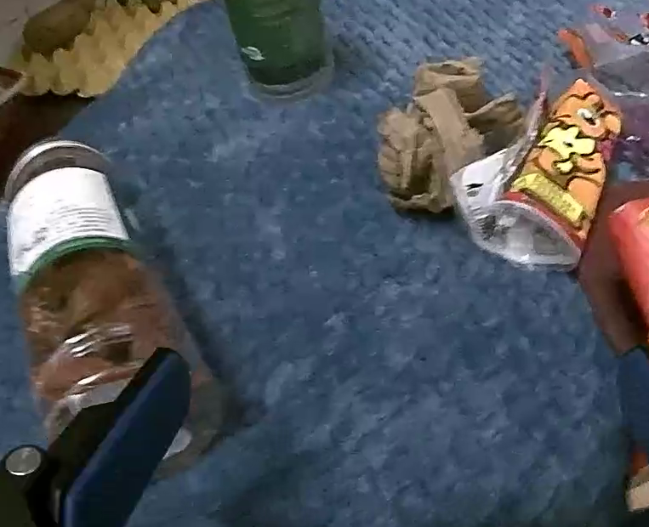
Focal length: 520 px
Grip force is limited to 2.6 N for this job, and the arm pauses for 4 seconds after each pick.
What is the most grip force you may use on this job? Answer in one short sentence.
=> I may use at most 2.6 N of grip force.
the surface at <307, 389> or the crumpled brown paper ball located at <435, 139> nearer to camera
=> The surface at <307, 389>.
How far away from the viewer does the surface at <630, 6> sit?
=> 13.3 inches.
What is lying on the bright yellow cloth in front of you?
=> The textured surface in front of me is blue, not yellow, and a clear bottle, a crumpled brown item and a cartoon packet are lying on it.
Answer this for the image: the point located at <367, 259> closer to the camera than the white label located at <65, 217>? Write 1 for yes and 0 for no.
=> 0
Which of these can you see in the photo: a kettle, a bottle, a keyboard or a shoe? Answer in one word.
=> Bottle
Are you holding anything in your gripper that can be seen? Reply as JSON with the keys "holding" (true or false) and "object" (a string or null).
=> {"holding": false, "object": null}
